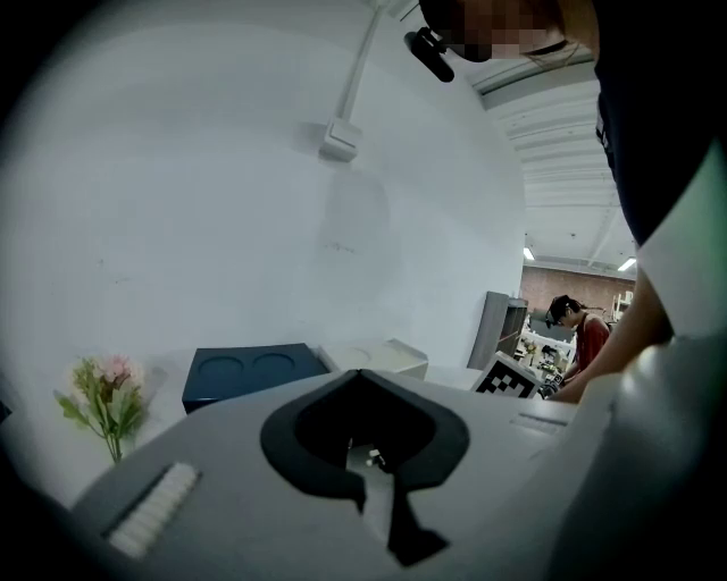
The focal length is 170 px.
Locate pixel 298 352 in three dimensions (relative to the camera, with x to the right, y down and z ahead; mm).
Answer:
(-143, 141, 355)

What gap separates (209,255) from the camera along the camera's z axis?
0.885 ft

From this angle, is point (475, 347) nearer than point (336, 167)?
No

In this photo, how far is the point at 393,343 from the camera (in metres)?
0.487

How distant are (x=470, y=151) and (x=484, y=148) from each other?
0.249 m

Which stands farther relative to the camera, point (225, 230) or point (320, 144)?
point (320, 144)

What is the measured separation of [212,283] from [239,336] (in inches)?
4.95

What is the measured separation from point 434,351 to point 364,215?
0.615 meters

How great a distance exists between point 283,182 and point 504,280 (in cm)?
144.7

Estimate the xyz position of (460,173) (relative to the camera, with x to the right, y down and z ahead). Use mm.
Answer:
(435, -516, 613)

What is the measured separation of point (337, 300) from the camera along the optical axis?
426 mm

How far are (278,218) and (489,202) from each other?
1060mm

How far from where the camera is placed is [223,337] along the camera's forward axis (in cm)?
30.1

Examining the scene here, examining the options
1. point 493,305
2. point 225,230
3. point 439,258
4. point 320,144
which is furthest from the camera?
point 493,305

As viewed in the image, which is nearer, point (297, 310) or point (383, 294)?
point (297, 310)

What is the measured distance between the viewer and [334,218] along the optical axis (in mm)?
387

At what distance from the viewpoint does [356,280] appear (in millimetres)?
443

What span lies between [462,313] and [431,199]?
21.70 inches

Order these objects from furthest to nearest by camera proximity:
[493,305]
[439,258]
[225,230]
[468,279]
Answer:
[493,305]
[468,279]
[439,258]
[225,230]

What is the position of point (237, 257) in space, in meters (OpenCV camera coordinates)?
(-0.251, -0.065, 0.299)

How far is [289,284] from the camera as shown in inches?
14.20

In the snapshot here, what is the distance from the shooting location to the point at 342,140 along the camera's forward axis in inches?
12.40

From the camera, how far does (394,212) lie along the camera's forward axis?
47.0cm
